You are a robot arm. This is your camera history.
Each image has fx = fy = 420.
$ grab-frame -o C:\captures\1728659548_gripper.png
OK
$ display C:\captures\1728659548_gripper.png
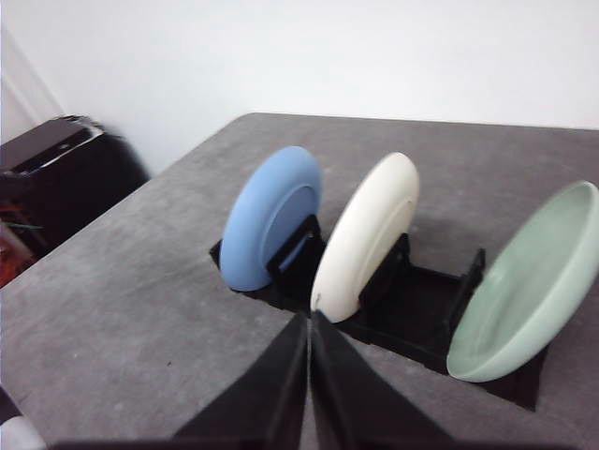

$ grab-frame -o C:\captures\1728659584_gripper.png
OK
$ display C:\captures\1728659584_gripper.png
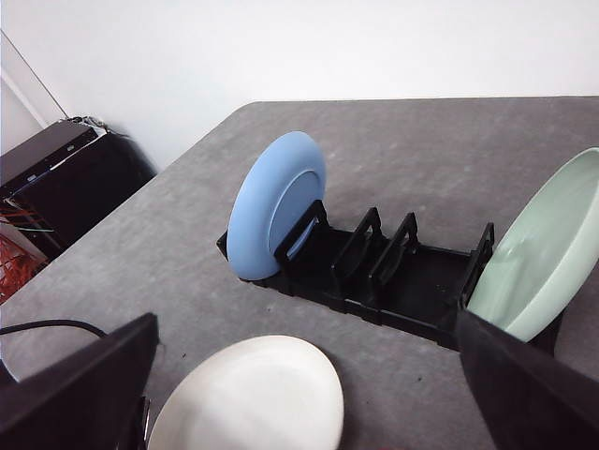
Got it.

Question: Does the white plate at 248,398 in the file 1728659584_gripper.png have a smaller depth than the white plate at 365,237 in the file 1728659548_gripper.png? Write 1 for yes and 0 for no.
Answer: 0

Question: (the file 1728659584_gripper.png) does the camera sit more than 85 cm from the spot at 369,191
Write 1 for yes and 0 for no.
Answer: 0

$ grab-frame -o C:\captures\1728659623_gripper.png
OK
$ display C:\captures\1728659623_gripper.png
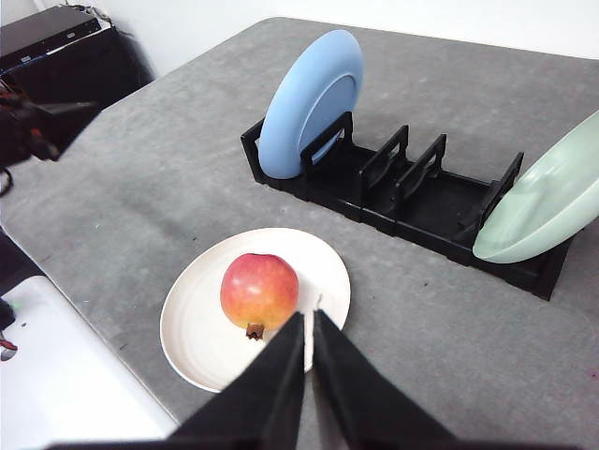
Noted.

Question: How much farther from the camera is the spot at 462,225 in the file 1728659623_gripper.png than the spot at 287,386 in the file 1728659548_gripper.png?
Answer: 39.6 cm

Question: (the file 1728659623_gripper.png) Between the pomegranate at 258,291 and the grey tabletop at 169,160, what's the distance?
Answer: 40.0 cm

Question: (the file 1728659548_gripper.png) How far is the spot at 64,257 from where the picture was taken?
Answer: 82.1 cm

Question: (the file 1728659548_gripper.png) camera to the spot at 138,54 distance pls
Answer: 126.7 cm

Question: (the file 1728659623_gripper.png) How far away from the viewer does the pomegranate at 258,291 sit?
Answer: 39.2 cm

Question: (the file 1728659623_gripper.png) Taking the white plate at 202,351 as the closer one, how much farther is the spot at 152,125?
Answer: 37.3 cm

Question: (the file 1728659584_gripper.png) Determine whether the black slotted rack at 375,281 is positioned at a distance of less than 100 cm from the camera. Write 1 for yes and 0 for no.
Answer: 1

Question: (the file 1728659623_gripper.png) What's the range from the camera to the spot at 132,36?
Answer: 163.9 cm

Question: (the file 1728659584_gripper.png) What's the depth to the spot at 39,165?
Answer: 153.8 cm

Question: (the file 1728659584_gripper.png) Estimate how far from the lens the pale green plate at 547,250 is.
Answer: 41.0 cm

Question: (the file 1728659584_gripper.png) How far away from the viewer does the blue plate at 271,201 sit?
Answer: 46.8 cm

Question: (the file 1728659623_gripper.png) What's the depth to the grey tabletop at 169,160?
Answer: 70.5 cm

